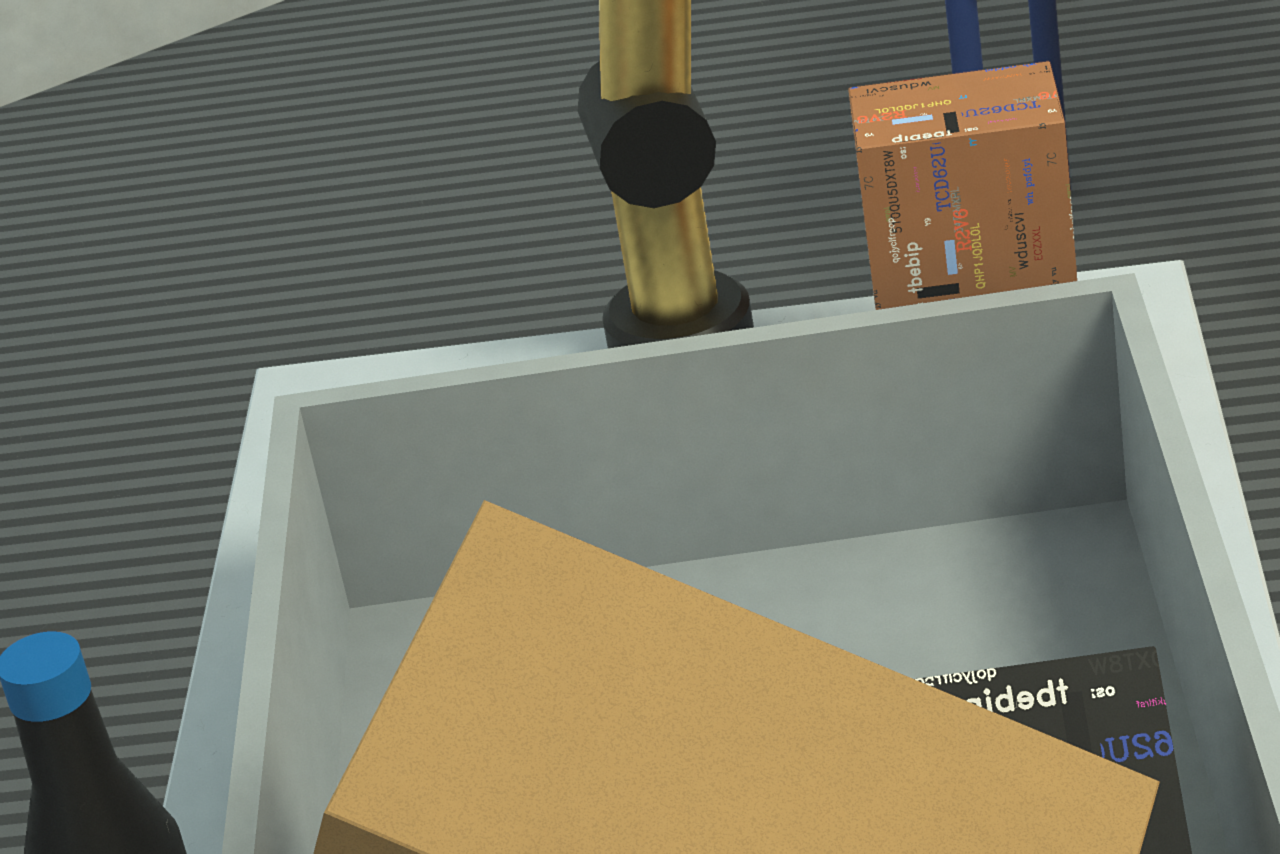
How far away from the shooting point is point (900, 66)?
3.57 m

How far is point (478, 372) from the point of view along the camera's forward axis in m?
1.43

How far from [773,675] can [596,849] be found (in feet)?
0.33

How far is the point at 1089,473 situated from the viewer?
4.802 feet

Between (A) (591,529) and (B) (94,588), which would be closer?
(A) (591,529)

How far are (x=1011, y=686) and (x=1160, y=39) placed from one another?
2479 mm

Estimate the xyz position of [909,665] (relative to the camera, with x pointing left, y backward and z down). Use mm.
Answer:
(-121, -1393, 107)

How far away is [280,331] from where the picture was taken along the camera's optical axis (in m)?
3.28

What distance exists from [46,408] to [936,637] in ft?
6.44

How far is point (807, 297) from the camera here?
10.433 feet

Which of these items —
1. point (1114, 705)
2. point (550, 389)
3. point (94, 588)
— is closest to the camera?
point (1114, 705)

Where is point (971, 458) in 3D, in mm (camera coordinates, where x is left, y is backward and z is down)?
(-156, -1456, 15)

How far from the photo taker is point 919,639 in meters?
1.41

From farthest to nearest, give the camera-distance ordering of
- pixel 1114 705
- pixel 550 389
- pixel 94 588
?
1. pixel 94 588
2. pixel 550 389
3. pixel 1114 705

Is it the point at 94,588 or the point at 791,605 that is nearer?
the point at 791,605

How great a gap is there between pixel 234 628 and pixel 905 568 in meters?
0.32

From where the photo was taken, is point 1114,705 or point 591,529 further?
point 591,529

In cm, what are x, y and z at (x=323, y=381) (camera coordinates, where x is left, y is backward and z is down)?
(17.1, -167.3, -2.5)

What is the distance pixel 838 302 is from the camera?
1662mm

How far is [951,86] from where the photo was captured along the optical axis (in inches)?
58.35

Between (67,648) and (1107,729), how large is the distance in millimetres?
380

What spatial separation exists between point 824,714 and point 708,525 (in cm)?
40.6

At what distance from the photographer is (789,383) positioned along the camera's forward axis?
1.43 meters
